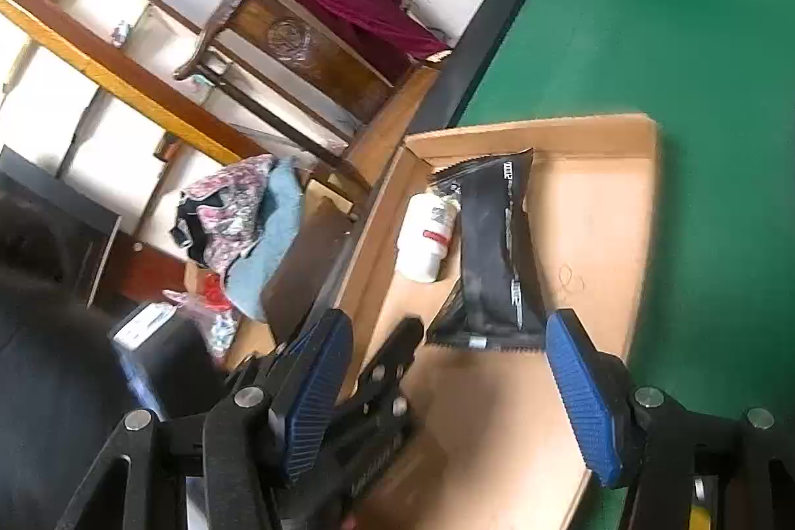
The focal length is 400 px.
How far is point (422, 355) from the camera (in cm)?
26.6
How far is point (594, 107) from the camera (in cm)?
27.2
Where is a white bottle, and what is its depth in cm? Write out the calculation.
Position in the image: (429, 219)
Opposite edges: (412, 279), (437, 196)
Size in pixels = sqrt((437 - 412)^2 + (279 - 196)^2) = 87 px
Real size: about 6.0 cm
Depth = focal length * real size / size in pixels = 400 * 6.0 / 87 = 27.6 cm
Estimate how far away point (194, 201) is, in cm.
119.7
